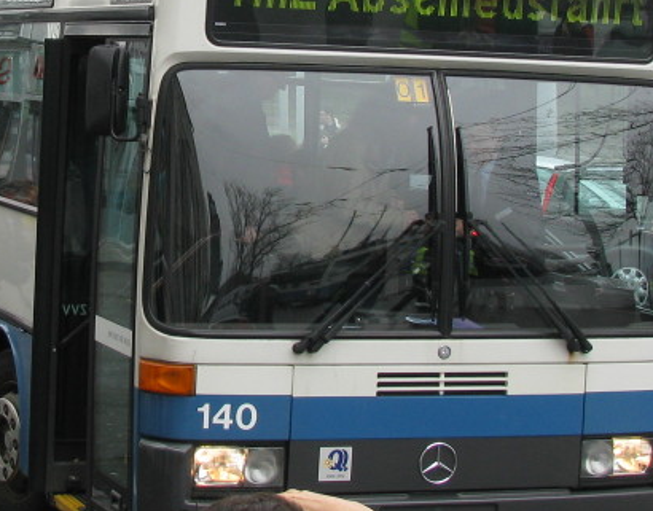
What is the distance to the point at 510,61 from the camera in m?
6.41

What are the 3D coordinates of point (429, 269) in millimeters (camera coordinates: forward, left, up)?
(6131, -401, -53)

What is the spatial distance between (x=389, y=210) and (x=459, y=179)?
1.05 ft

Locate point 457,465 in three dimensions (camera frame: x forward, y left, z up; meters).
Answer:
(6.23, -0.51, -0.83)

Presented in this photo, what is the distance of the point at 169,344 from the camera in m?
5.89

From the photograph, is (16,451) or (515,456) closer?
(515,456)

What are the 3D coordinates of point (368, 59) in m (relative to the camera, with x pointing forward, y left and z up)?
(6.17, -0.17, 0.79)

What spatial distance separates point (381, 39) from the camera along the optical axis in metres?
6.22

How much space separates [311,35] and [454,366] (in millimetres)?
1427

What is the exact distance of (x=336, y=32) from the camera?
20.2 feet

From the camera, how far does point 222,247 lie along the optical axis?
592 cm

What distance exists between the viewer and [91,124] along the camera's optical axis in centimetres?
594

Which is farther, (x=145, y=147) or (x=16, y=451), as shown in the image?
(x=16, y=451)

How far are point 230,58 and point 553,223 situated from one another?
149cm

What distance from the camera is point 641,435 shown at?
260 inches

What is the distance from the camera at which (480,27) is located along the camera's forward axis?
6398mm

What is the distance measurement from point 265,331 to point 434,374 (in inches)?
27.6

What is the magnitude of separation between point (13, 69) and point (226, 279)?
2.41 metres

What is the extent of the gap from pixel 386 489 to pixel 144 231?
1.38 metres

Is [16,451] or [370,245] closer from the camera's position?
[370,245]

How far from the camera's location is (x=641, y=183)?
6597 millimetres
